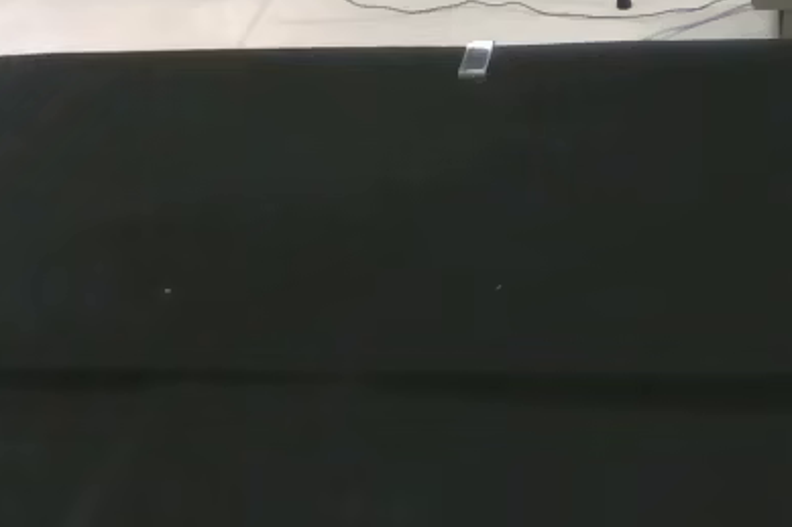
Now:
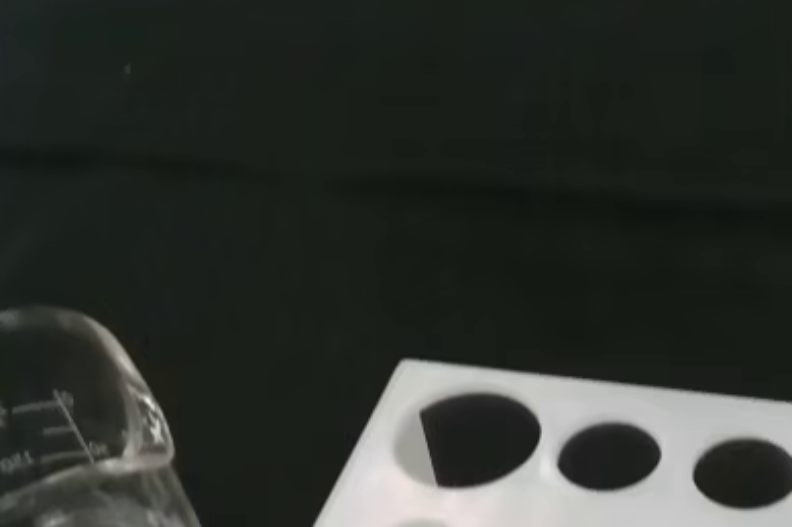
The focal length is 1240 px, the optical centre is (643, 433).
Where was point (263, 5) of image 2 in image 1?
[273, 217]
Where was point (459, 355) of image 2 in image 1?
[498, 521]
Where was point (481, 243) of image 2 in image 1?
[498, 423]
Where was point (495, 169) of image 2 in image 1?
[497, 357]
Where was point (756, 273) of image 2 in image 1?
[717, 431]
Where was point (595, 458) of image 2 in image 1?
out of view
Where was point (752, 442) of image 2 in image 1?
out of view
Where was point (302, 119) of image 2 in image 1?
[329, 323]
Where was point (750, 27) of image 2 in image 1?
[682, 212]
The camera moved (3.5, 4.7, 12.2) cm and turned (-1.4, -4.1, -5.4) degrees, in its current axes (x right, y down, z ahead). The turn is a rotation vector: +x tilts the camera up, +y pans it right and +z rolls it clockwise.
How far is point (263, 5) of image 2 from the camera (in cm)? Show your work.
Match in image 1: (273, 217)
Lens distortion: small
With the camera's turn undone = (273, 217) rotated by (1.4, 4.1, 5.4) degrees = (389, 160)
Disparity in y = 160 - 5 = 155 px
Pixels from centre = 160 - 433 = -273 px
Depth = (focal length * move down - pixels from centre * move ahead) / disparity = (1240 * 4.7 - (-273) * 12.2) / 155 = (5828 - (-3330.6)) / 155 = 9158.6 / 155 = 59.1 cm
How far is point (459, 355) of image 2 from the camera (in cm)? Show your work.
Match in image 1: (498, 521)
Lens distortion: small
With the camera's turn undone = (498, 521) rotated by (1.4, 4.1, 5.4) degrees = (581, 480)
Disparity in y = 480 - 355 = 125 px
Pixels from centre = 480 - 433 = 47 px
Depth = (focal length * move down - pixels from centre * move ahead) / disparity = (1240 * 4.7 - 47 * 12.2) / 125 = (5828 - 573.4) / 125 = 5254.6 / 125 = 42.0 cm
